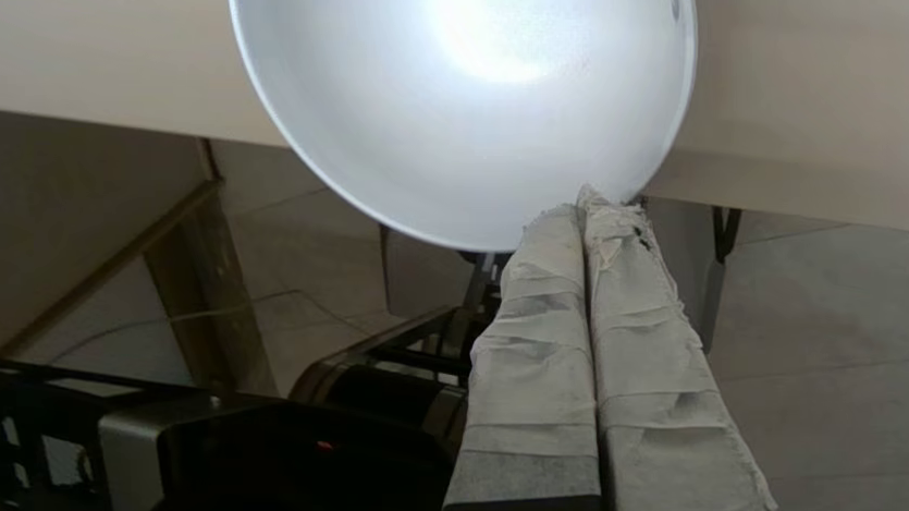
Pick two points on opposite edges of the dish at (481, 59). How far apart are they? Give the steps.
True size ≈ 11.2 cm
Endpoints: (243, 59), (696, 59)
Size in pixels = 696 − 243 = 453 px
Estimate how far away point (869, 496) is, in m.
1.710
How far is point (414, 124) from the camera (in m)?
0.209
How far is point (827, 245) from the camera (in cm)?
127.2
